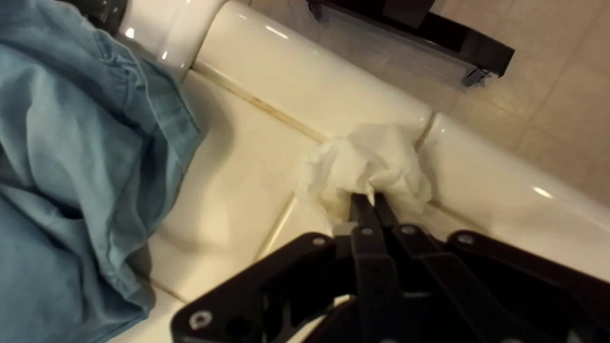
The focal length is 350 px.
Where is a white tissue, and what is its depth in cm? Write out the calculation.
Location: (365, 163)
Opposite edges: (298, 182), (419, 164)
Span in pixels = sqrt((419 - 298)^2 + (182 - 164)^2) = 122 px
True span: about 5.6 cm
Depth = focal length * true span / span in pixels = 350 * 5.6 / 122 = 16.1 cm
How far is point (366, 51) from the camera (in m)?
1.016
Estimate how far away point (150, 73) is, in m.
0.159
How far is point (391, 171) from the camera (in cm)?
15.4
